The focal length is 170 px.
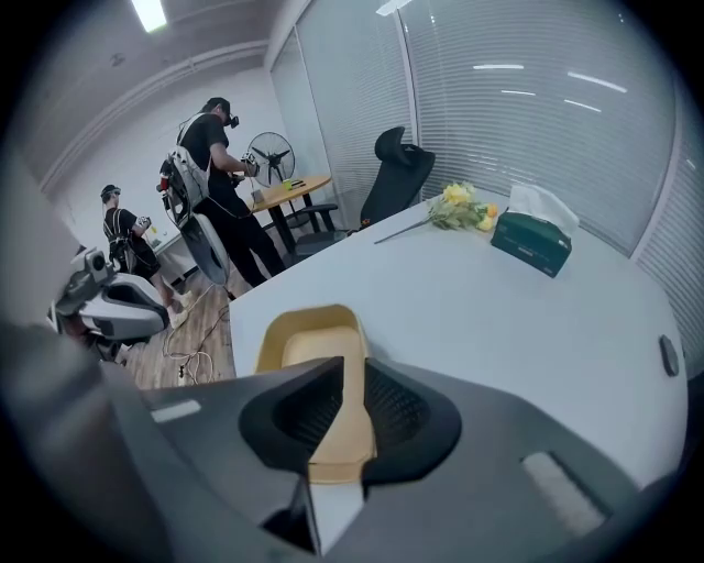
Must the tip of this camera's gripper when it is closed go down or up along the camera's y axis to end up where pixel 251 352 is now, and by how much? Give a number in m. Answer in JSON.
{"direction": "down", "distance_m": 0.066}

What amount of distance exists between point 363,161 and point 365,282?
1235mm

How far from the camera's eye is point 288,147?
6.012 ft

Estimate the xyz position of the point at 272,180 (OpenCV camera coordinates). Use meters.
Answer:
(-1.205, -1.452, 2.084)

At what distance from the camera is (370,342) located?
21.8cm

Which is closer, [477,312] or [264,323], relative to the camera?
[477,312]

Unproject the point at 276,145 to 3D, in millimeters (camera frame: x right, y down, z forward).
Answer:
(-1056, -1822, 1772)

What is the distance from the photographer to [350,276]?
0.32 meters

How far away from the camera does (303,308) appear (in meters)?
0.19

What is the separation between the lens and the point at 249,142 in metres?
1.78

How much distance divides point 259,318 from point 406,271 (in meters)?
0.29

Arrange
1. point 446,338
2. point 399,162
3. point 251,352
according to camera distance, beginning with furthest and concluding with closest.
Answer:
1. point 399,162
2. point 251,352
3. point 446,338

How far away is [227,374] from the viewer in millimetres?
1018

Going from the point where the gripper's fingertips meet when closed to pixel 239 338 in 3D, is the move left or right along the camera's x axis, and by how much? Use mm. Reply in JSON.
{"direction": "left", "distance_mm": 203}

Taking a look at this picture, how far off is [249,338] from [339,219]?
6.591ft

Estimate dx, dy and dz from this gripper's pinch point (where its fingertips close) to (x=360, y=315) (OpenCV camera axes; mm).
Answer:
(16, 2, 148)

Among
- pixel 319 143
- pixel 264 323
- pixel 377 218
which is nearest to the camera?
pixel 264 323

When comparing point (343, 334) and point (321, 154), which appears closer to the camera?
point (343, 334)

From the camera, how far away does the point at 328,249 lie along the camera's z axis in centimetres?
40.9

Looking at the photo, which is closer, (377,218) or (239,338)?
(239,338)

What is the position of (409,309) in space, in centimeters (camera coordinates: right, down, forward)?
(8.4, 4.5, 24.3)

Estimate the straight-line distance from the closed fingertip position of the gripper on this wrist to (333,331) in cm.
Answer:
10.5

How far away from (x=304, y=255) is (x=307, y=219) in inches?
90.77

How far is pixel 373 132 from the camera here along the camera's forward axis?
0.88 m

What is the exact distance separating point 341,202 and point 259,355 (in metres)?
1.88

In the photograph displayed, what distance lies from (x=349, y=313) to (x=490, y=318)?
0.20 metres

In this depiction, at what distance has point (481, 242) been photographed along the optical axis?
1.054 feet
